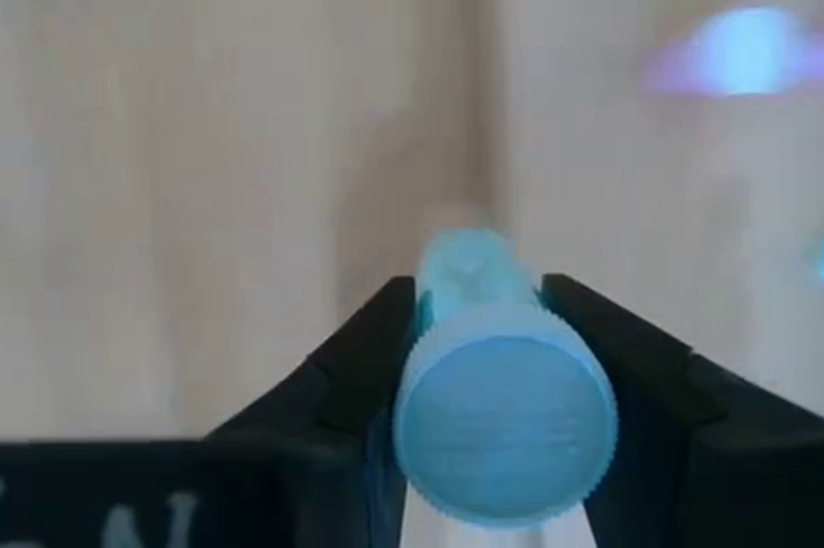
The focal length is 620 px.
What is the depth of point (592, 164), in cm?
25.2
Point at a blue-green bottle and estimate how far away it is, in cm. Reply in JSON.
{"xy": [505, 406], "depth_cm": 7.1}
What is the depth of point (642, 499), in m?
0.067
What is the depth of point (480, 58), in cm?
29.4
